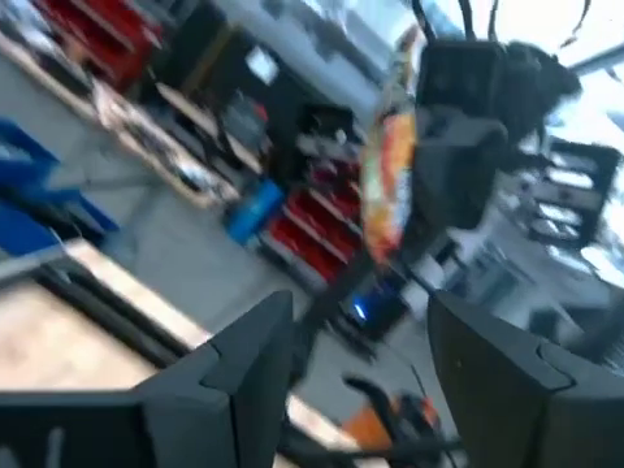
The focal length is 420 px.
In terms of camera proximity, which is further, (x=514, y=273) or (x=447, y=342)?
(x=514, y=273)

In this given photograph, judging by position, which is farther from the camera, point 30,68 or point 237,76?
point 237,76

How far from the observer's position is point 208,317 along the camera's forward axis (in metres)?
2.781

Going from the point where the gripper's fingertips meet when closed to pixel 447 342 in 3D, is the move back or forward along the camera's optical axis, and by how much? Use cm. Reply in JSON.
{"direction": "back", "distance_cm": 1.9}

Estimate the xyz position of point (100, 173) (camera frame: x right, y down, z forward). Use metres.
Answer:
(-1.686, -0.483, 3.405)

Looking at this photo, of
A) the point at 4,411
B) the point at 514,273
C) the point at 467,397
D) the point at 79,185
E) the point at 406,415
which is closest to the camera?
the point at 4,411

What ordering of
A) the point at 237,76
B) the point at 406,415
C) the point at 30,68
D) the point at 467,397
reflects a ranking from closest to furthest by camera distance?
the point at 467,397 < the point at 30,68 < the point at 406,415 < the point at 237,76

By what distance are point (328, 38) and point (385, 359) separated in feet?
11.622

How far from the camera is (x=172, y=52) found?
448.9 cm

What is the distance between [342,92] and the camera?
15.466 feet

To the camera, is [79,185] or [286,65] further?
[286,65]

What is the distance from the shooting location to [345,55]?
15.237 feet

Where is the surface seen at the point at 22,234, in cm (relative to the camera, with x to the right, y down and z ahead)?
(-132.3, 0.4, 195.0)

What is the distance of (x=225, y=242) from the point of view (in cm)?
422.3

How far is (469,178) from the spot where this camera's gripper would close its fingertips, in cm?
14.1

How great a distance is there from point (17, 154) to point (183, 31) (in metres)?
2.604

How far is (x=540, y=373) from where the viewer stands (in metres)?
0.061

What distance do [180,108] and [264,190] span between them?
1175 millimetres

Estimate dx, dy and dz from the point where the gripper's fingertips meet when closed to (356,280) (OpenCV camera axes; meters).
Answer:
(0.054, 0.049, 0.519)

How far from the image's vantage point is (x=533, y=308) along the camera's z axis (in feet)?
16.279

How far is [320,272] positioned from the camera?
455.1 cm

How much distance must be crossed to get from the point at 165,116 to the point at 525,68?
181.46 inches

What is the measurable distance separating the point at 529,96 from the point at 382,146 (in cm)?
12.5

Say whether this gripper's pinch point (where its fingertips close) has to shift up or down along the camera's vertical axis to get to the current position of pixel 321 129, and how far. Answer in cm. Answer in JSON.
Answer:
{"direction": "up", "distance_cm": 8.8}

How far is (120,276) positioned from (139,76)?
13.786 feet

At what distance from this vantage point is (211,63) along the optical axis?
14.867 feet

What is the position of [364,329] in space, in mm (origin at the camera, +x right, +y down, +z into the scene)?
(535, 966, 4234)
